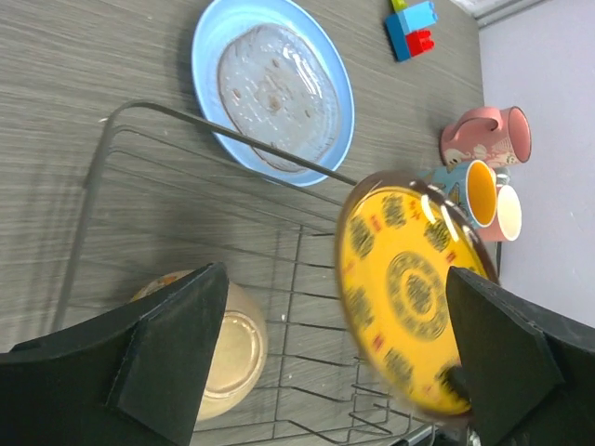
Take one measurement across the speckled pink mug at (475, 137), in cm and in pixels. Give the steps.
Physical size ~ 13.6 cm
Opposite edges: (441, 137), (530, 137)
Size in the image = 530 - 441 = 89 px
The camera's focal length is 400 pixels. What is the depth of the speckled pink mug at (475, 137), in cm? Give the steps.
Depth = focal length * physical size / size in the image = 400 * 13.6 / 89 = 61.1 cm
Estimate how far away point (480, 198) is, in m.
0.537
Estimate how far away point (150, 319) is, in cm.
9.1
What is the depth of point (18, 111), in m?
0.273
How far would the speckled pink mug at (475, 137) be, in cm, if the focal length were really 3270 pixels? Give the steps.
Depth = focal length * physical size / size in the image = 3270 * 13.6 / 89 = 499.7 cm
